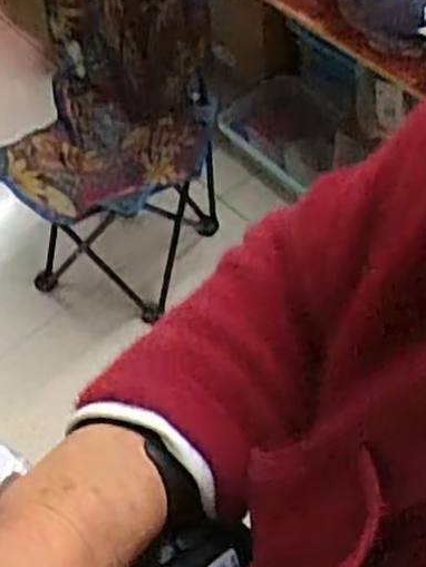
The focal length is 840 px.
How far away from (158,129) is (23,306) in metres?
0.468

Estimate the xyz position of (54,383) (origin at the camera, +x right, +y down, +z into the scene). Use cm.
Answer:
(-32.4, 20.5, 169.5)

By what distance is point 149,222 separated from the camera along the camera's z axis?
5.369 ft

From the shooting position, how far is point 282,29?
5.330 ft

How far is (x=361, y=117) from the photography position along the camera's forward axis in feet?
5.188

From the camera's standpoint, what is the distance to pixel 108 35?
4.933ft

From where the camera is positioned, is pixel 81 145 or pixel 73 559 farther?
pixel 81 145

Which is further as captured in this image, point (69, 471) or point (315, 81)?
point (315, 81)

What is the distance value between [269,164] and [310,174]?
11.5 centimetres

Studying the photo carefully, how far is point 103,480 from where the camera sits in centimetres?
32.0

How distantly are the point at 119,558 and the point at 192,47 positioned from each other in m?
1.346

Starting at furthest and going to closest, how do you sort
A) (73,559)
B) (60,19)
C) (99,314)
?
(99,314), (60,19), (73,559)

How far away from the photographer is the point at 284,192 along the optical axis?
1955mm

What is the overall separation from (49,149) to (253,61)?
1.419ft

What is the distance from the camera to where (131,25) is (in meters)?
1.484

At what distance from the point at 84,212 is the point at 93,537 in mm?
1189

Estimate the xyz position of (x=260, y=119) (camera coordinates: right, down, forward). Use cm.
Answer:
(9.8, -33.8, 179.6)

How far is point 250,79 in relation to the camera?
1.695 m

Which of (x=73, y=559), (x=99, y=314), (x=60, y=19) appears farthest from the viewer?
(x=99, y=314)

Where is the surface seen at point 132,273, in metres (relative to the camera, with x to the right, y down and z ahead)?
(-0.162, -0.019, 1.694)

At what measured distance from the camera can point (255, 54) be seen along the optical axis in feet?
5.396

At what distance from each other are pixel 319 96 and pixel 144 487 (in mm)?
1581

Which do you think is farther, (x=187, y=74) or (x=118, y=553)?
(x=187, y=74)
